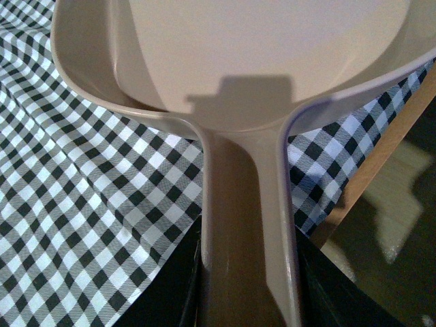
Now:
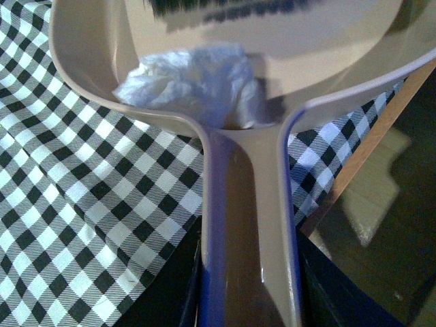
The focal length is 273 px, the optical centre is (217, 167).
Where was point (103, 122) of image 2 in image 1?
[139, 141]
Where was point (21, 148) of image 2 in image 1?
[72, 163]
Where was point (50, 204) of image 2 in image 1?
[94, 210]
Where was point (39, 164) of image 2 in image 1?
[87, 176]
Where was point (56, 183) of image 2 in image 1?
[101, 192]
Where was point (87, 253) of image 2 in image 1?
[124, 252]
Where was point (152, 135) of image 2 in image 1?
[180, 151]
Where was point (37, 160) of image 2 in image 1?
[85, 173]
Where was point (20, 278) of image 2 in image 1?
[68, 272]
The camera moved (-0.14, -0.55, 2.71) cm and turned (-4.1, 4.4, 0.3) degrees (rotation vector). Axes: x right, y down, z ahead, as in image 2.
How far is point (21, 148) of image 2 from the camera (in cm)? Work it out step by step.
Match in image 1: (72, 163)
Lens distortion: small
With the camera's turn undone = (72, 163) rotated by (4.1, -4.4, -0.3) degrees = (43, 144)
Disparity in x = 43 - 21 = 22 px
Pixels from centre = 43 - 217 = -174 px
Depth = (focal length * move right - pixels from centre * move ahead) / disparity = (273 * (-0.14) - (-174) * 2.71) / 22 = (-38.22 - (-471.54)) / 22 = 433.32 / 22 = 19.7 cm
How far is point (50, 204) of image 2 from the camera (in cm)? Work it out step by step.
Match in image 1: (94, 210)
Lens distortion: small
With the camera's turn undone = (94, 210) rotated by (4.1, -4.4, -0.3) degrees = (69, 192)
Disparity in x = 69 - 50 = 19 px
Pixels from centre = 69 - 217 = -148 px
Depth = (focal length * move right - pixels from centre * move ahead) / disparity = (273 * (-0.14) - (-148) * 2.71) / 19 = (-38.22 - (-401.08)) / 19 = 362.86 / 19 = 19.1 cm
